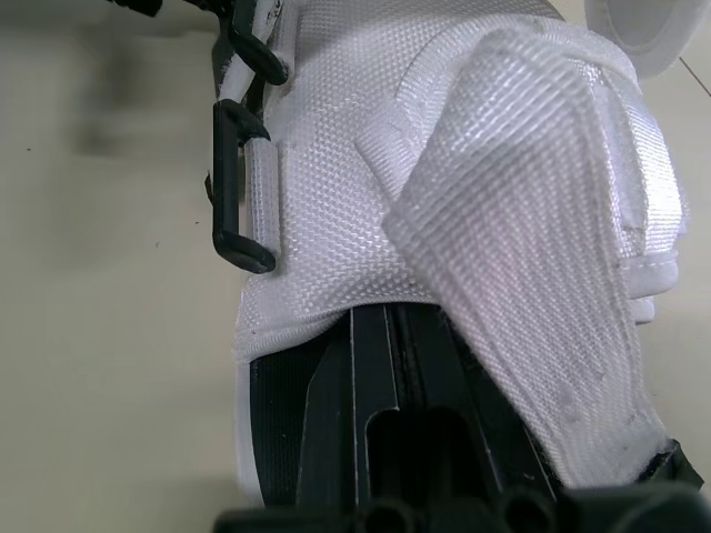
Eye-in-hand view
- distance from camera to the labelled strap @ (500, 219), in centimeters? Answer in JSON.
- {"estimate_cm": 5.8}
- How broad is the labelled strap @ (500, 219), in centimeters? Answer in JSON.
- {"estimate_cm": 2.7}
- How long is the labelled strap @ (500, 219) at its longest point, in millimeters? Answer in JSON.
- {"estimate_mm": 60}
